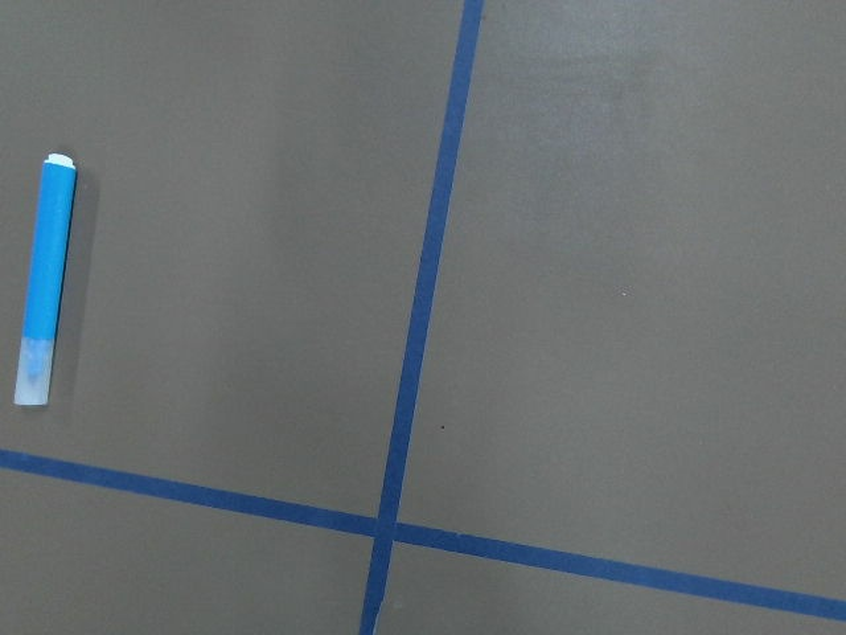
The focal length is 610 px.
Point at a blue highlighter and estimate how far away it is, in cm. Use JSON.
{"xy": [45, 277], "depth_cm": 31.8}
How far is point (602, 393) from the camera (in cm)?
31.0
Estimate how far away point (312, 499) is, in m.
0.319
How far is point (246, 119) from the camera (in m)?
0.326
